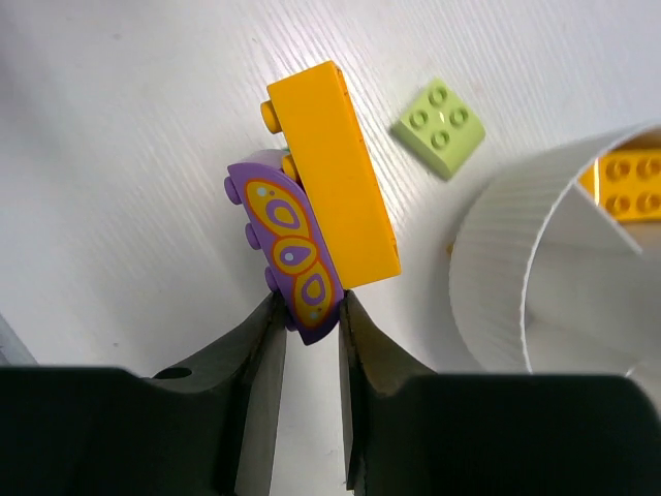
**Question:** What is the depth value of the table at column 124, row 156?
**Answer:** Approximately 0.219 metres

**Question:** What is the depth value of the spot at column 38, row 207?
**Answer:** Approximately 0.216 metres

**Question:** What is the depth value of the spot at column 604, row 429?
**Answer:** Approximately 0.031 metres

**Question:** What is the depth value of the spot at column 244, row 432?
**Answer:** Approximately 0.079 metres

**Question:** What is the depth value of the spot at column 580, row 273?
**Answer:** Approximately 0.182 metres

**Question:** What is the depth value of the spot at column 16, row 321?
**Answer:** Approximately 0.220 metres

